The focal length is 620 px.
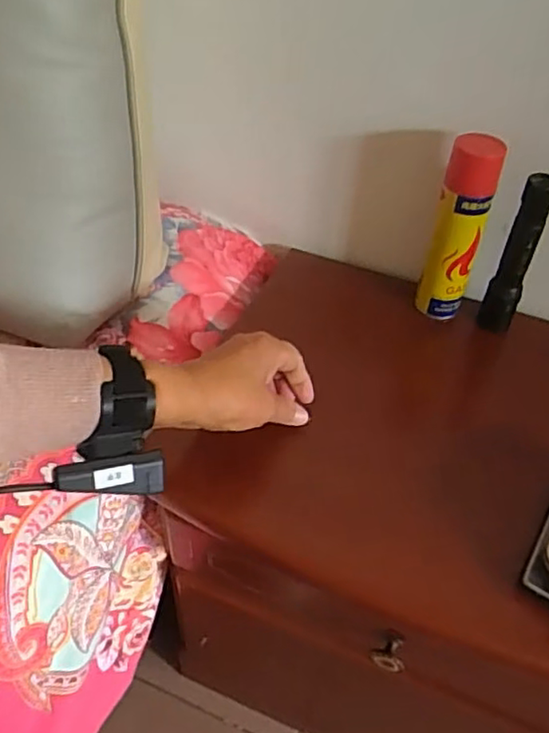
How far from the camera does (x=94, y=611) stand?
1.762 feet

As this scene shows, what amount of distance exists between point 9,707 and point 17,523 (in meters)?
0.143

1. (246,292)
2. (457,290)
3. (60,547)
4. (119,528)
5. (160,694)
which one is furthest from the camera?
(160,694)

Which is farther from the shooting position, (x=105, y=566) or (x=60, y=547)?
(x=105, y=566)

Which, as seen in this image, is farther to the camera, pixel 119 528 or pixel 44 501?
pixel 119 528

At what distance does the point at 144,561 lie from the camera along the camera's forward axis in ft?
2.006

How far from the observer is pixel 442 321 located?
62.8cm

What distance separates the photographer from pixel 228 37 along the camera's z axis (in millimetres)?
673

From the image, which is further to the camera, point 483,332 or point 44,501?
point 483,332

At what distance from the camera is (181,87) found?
28.60 inches

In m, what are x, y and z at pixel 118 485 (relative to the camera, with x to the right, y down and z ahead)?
(-0.101, 0.077, 0.405)

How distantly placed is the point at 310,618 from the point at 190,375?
0.861 feet

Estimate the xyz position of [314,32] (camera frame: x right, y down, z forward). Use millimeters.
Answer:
(43, -353, 657)

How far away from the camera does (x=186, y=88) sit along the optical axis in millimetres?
726

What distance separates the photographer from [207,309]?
2.040 ft

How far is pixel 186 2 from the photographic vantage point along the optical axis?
63.4 centimetres

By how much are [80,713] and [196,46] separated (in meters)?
0.685

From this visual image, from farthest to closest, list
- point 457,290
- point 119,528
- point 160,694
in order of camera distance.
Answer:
point 160,694
point 457,290
point 119,528

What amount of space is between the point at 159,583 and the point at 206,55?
0.572 metres

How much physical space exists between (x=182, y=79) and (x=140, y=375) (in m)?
0.463

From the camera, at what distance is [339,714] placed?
766mm

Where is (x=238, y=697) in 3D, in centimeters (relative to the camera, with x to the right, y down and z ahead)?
(-4.7, 42.8, 80.6)

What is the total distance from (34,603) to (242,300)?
339mm
